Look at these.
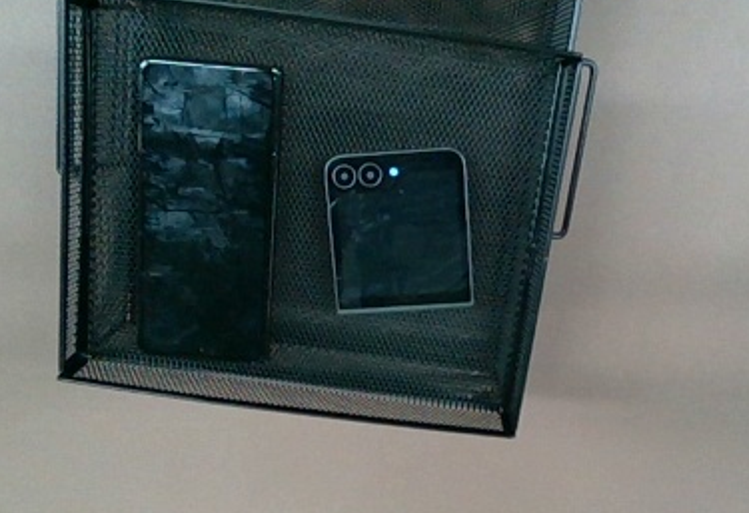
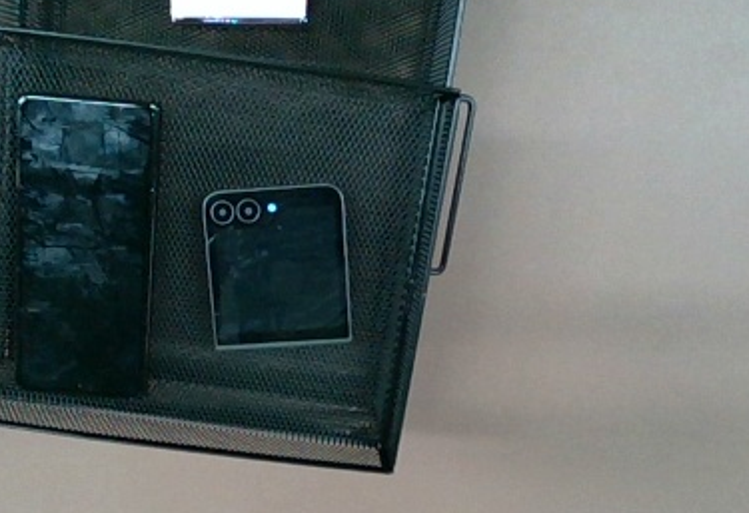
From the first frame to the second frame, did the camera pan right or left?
Right.
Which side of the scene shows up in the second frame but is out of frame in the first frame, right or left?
Right.
